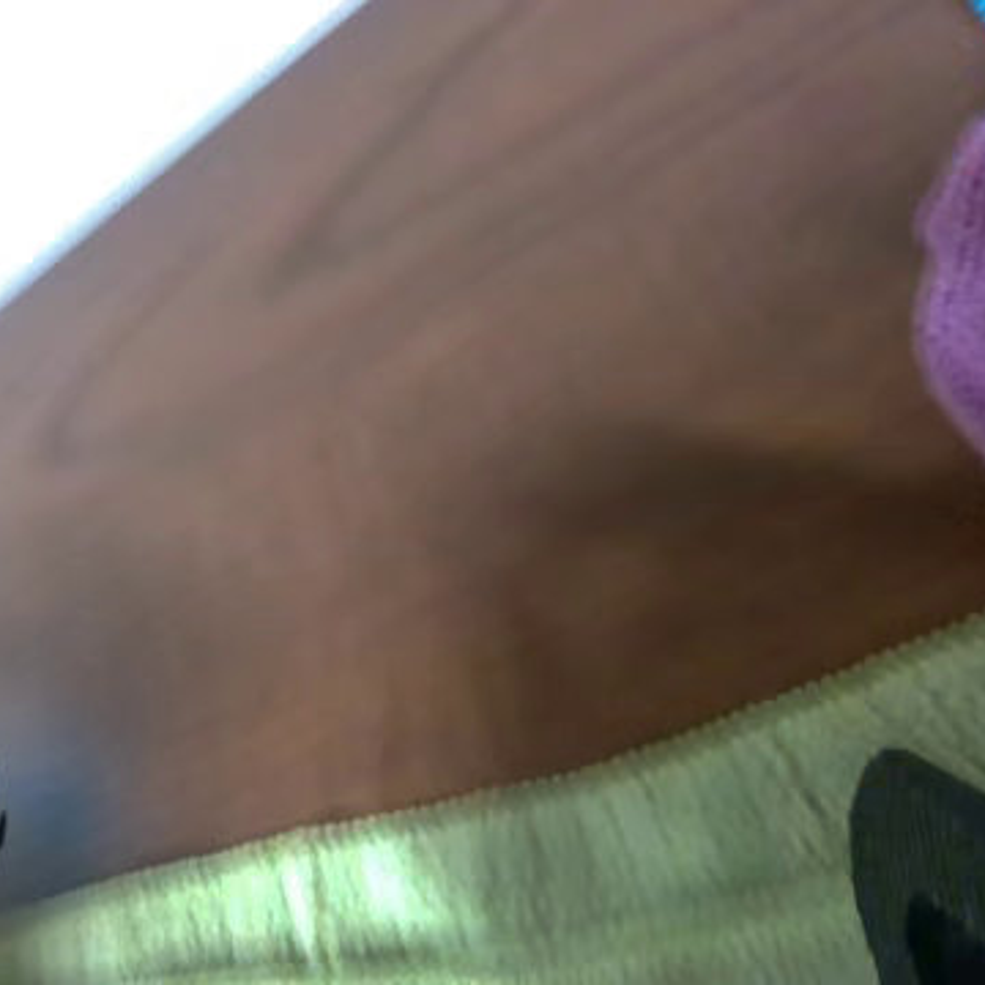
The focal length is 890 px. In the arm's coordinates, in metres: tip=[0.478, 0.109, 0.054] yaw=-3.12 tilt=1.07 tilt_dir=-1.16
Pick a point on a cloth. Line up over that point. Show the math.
Cloth: at (641, 871)
Spot straight below the gripper: (637, 871)
Gap right in the image ≈ 0.000 m
Gap up in the image ≈ 0.000 m
Image right, in the arm's axes = (cos(yaw), sin(yaw)) = (cos(-3.12), sin(-3.12)) = (-1.000, -0.022)
Image up, in the arm's axes = (-sin(yaw), cos(yaw)) = (0.022, -1.000)
Move = gap right × image right + gap up × image up = 0.000 × (-1.000, -0.022) + 0.000 × (0.022, -1.000) = (0.000, 0.000) m
Target = tip + move = (0.478, 0.109) + (0.000, 0.000) = (0.478, 0.109) m
Distance to move = √(0.000² + 0.000²) = 0.000 m
Lined up to begin with (within 0.02 m)? 0.000 < 0.02, so yes
